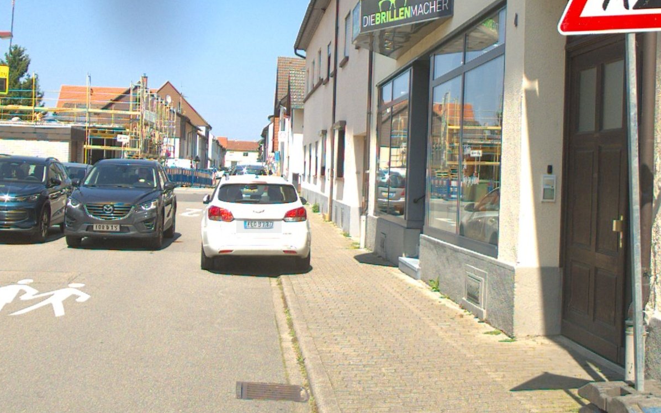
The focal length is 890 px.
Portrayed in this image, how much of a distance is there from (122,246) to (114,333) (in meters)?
9.30

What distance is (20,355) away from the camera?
7.28 m

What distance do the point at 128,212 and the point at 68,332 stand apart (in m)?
8.69

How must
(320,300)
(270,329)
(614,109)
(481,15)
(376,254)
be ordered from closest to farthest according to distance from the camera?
(614,109) → (270,329) → (481,15) → (320,300) → (376,254)

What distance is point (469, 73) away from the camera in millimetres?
10932

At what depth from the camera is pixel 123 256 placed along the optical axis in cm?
1559

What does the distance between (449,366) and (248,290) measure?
5.44 metres

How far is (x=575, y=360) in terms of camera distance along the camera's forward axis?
7535mm

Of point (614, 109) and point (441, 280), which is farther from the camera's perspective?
point (441, 280)

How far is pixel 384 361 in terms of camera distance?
757cm

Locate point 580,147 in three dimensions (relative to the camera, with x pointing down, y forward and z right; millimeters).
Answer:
(-526, 8320, 2310)

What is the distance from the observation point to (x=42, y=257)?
15.0m

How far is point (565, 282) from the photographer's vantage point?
27.8 ft

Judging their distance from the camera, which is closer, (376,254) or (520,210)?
(520,210)

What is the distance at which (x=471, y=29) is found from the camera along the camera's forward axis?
424 inches

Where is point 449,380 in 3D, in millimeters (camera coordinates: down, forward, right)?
(1241, 6754, 889)

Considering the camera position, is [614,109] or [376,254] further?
[376,254]

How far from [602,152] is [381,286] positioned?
5.15m

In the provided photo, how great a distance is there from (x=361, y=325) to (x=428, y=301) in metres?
1.71

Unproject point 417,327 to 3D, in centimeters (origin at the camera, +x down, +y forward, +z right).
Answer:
(117, 914, 88)

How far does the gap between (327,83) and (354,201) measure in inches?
356

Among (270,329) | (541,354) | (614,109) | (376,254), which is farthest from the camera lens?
(376,254)

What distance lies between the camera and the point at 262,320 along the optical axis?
9700mm
